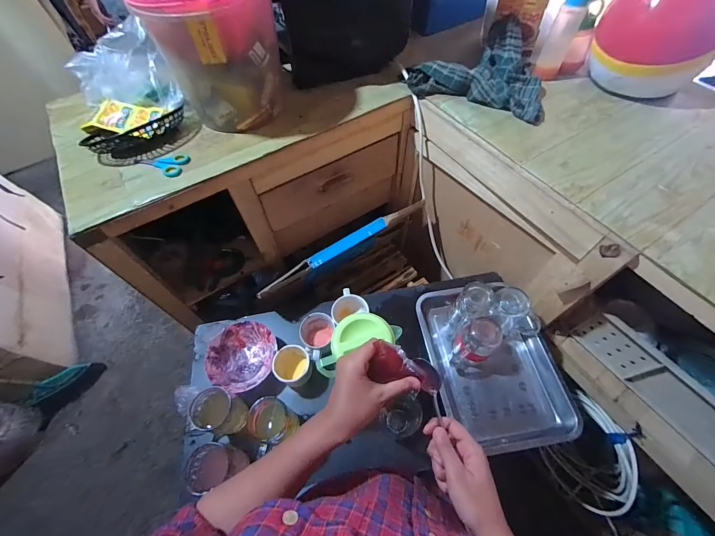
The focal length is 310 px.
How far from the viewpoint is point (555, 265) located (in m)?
0.665

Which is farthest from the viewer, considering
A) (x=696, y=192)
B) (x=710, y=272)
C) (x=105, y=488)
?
(x=105, y=488)

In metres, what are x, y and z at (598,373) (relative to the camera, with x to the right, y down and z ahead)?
(0.565, 0.247, 0.729)

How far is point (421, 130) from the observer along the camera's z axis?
79.0 cm

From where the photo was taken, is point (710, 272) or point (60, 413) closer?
point (710, 272)

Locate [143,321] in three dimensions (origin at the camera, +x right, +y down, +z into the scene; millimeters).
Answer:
(-1185, 295, 1717)

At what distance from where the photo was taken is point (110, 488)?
1.349 m

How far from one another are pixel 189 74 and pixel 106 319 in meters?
1.593

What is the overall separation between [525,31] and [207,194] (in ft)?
2.776

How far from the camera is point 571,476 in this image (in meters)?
0.922

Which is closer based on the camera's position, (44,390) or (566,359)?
(566,359)

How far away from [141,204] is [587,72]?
1061 millimetres

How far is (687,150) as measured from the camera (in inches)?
24.62

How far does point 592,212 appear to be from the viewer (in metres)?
0.542

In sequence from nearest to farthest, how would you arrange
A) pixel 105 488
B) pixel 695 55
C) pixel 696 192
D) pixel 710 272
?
pixel 710 272, pixel 696 192, pixel 695 55, pixel 105 488

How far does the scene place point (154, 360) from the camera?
5.130 ft

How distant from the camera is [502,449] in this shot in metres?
0.596

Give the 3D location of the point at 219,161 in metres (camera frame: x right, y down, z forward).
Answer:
(-0.285, -0.220, 0.641)

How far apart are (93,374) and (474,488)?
192.1 centimetres

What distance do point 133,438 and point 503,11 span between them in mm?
2003

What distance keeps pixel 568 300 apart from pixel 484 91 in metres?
0.499

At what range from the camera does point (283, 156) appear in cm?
69.2

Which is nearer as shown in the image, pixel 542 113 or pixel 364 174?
pixel 542 113
